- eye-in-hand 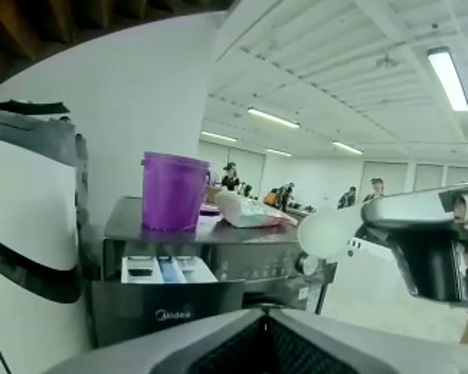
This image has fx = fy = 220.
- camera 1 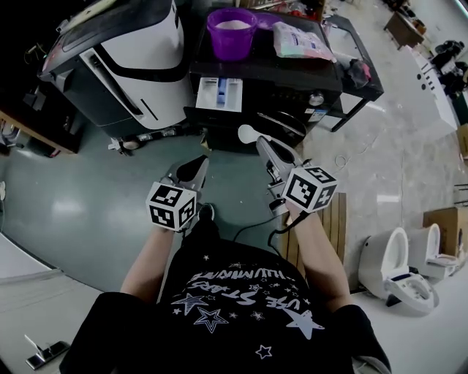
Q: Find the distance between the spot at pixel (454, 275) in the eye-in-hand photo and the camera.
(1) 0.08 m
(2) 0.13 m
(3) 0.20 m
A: (2)
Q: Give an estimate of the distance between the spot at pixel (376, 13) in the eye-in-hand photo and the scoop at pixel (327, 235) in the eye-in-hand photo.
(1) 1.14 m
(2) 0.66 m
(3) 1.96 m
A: (3)
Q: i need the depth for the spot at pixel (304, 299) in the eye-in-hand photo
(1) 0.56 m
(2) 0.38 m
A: (1)
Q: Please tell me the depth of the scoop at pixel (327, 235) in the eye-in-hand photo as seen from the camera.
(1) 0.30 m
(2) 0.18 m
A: (2)
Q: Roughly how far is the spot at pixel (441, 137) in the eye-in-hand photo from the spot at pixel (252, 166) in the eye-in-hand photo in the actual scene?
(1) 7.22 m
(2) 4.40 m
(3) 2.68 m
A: (2)
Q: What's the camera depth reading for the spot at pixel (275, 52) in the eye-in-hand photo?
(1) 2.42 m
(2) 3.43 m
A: (1)
